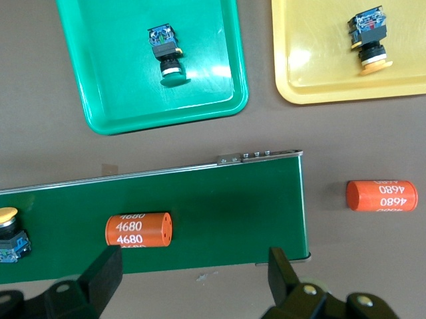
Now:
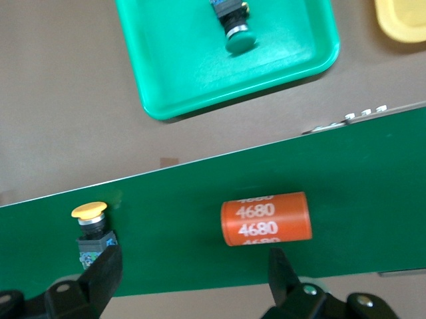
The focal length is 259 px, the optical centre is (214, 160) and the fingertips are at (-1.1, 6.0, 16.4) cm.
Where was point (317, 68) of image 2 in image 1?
[231, 111]
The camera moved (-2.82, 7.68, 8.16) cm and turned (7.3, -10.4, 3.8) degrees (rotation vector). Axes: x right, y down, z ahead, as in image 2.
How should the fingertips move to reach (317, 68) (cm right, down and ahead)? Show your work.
Match in image 1: (231, 111)
Lens distortion: small
With the camera's turn undone = (231, 111) rotated by (-7.3, 10.4, -3.8) degrees = (276, 141)
Shift in y = 141 − 68 = 73 px
Pixels from centre = 141 − 160 = -19 px
Depth = (focal length × move down − pixels from centre × move ahead) ÷ shift = (259 × 7.68 − (-19) × 8.16) ÷ 73 = (1989.12 − (-155.04)) ÷ 73 = 2144.16 ÷ 73 = 29.4 cm
Right of the camera = (x − centre x) × depth ÷ focal length = (317 − 214) × 29.4 ÷ 259 = 11.7 cm
Down from the camera = (y − centre y) × depth ÷ focal length = (68 − 160) × 29.4 ÷ 259 = -10.4 cm
Offset = (right, down, depth) − fingertips = (11.7, -10.4, 29.4) − (-1.1, 6.0, 16.4) = (12.8, -16.4, 13.0) cm
Between the fingers? no
